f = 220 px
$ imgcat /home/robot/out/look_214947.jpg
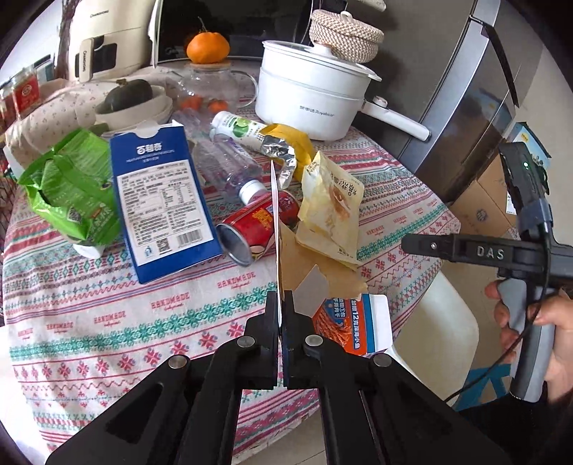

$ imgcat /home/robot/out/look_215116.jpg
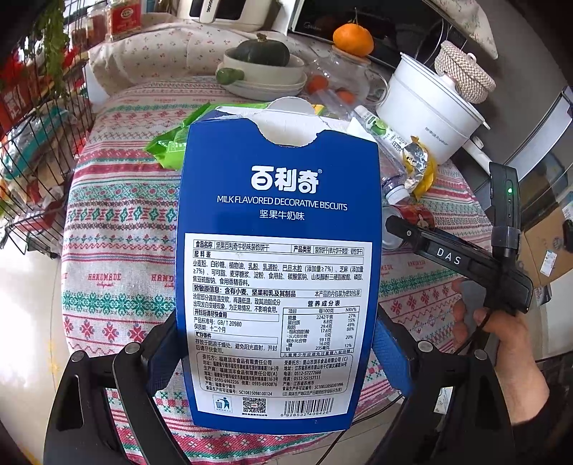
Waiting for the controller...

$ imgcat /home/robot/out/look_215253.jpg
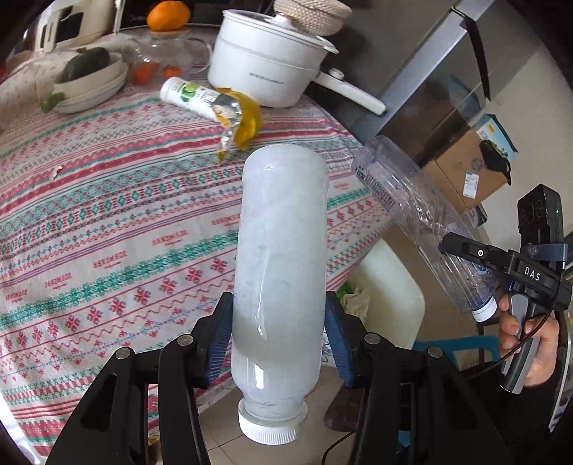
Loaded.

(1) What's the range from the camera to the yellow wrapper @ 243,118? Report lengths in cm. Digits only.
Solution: 27.4
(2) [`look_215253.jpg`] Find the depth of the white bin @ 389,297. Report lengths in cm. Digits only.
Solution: 46.5
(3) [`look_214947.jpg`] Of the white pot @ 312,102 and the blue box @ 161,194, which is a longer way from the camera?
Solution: white pot
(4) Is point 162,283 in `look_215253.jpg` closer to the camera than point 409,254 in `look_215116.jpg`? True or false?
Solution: true
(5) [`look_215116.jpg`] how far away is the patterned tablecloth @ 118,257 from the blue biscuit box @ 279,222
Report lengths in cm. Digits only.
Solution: 16.2
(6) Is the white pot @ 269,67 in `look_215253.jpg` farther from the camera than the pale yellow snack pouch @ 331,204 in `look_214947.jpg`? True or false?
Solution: true
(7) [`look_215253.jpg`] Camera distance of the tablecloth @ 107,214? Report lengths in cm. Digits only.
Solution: 18.4
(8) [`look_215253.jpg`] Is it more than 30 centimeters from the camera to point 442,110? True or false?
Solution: true
